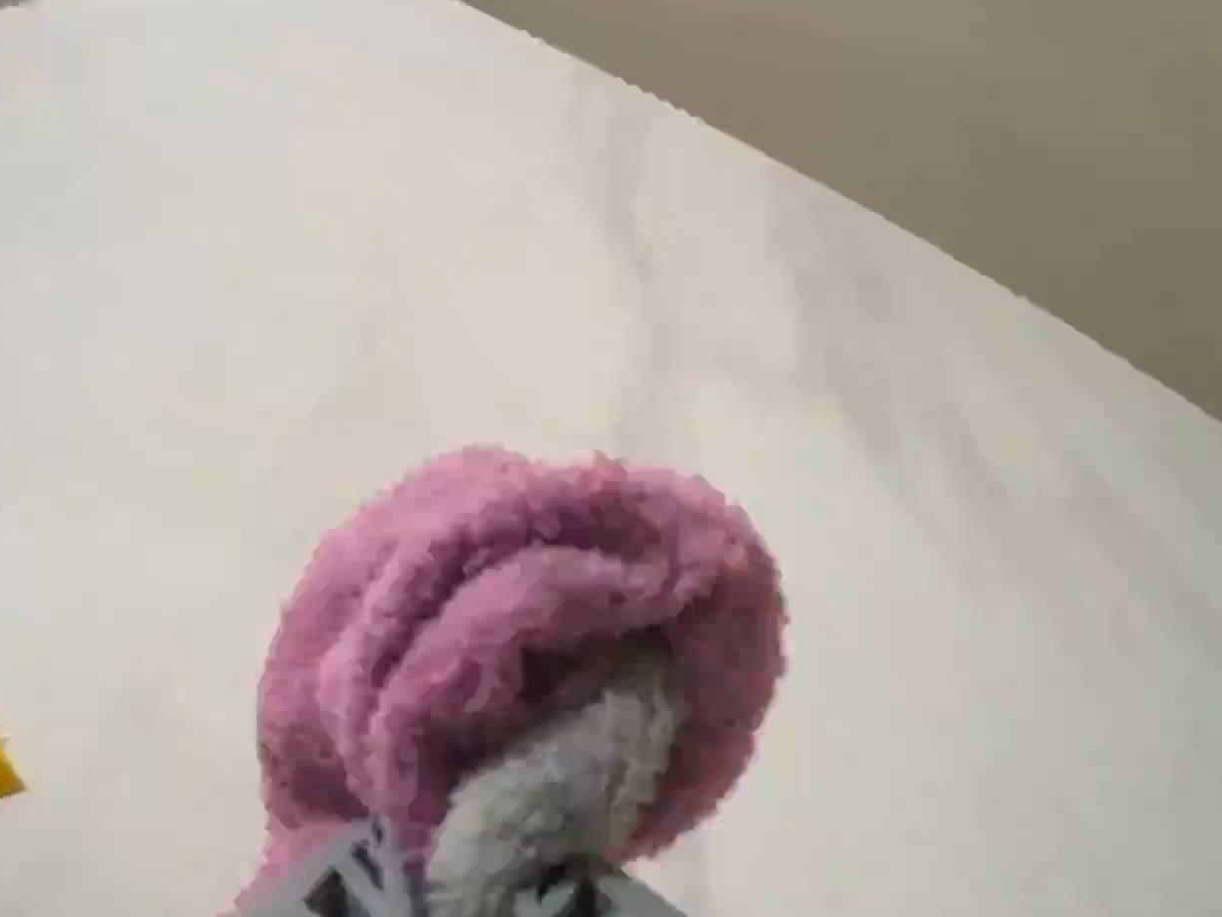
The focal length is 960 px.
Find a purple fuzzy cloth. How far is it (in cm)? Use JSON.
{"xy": [480, 600], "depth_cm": 9.8}
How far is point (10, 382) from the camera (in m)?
0.324
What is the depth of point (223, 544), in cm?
29.9
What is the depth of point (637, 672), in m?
0.105
